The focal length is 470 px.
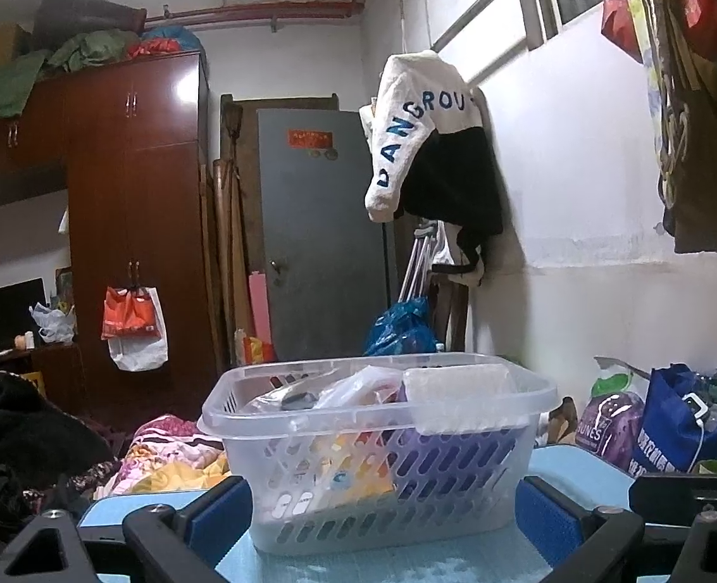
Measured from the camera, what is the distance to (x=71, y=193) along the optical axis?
227.0 centimetres

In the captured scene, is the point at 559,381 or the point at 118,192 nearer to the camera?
the point at 559,381

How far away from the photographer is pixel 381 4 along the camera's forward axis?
2633mm

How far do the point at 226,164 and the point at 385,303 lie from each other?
1381mm

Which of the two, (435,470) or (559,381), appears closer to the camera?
(435,470)

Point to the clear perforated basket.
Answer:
(383, 464)

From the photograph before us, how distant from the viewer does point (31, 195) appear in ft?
8.42

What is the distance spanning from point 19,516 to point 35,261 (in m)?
2.44

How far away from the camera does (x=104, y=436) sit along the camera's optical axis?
4.494ft

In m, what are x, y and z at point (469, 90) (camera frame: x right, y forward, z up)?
(0.400, 1.641, 0.771)

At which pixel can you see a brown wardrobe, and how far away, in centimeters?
[136, 192], 235.9 centimeters

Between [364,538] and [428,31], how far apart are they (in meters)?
2.26

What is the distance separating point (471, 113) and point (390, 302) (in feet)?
5.39

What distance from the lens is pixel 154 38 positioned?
93.34 inches

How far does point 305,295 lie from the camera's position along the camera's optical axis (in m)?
2.92

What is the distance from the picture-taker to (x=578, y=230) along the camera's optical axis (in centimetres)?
116.9

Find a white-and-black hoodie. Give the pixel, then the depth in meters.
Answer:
(427, 135), 1.401 meters

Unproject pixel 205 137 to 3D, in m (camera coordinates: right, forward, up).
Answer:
(-0.947, 2.744, 0.985)

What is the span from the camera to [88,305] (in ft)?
7.59

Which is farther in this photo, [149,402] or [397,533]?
[149,402]
